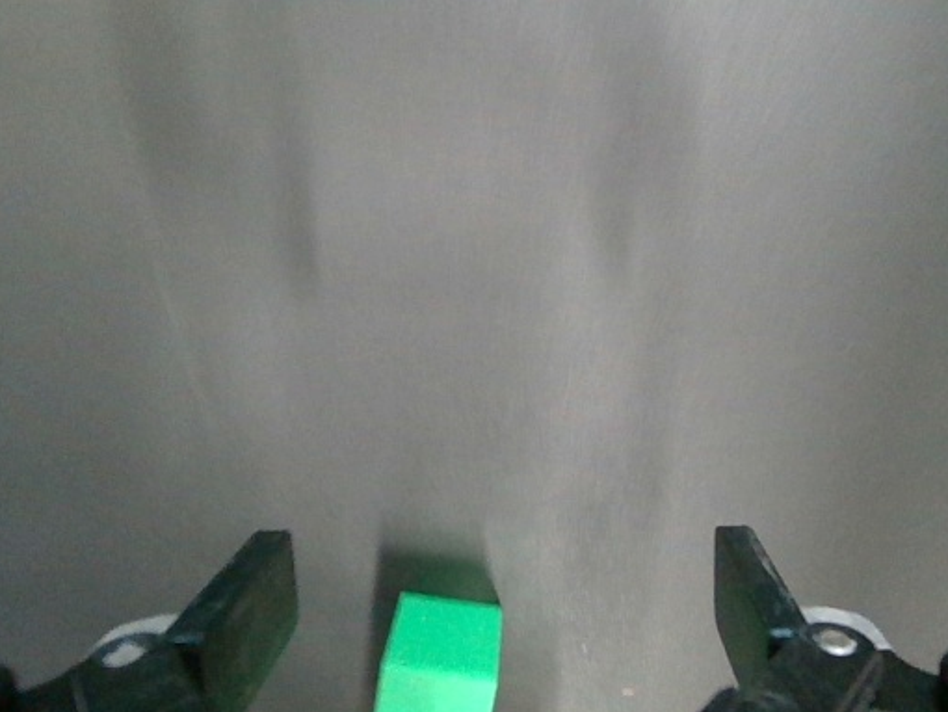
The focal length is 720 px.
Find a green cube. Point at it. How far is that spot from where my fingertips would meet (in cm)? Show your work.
Where the fingertips would meet: at (507, 575), depth ≈ 16.4 cm
Green cube: at (441, 662), depth ≈ 22.4 cm
Forward = object depth - fingertip depth = 22.4 - 16.4 = 6.0 cm
Right of the fingertips ≈ -2.4 cm
Down from the fingertips ≈ 5.0 cm
Distance = √(forward² + right² + down²) = √(6.0² + (-2.4)² + 5.0²) = 8.2 cm
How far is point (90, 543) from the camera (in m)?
0.241
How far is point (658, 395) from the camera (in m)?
0.234
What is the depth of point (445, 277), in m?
0.222
